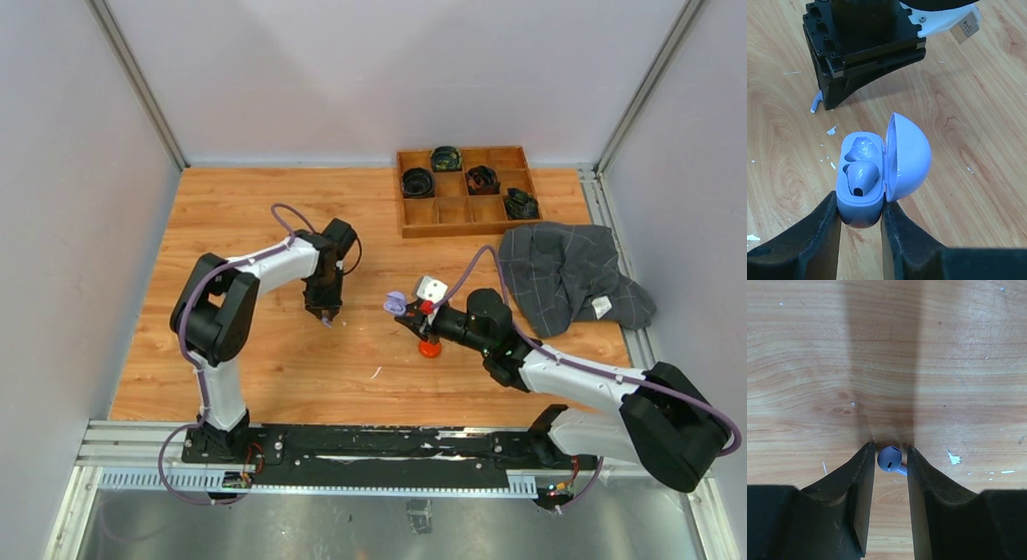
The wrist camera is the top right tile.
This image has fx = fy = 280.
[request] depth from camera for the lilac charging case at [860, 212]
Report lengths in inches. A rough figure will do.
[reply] 5 inches
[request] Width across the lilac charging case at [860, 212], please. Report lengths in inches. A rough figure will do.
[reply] 2 inches
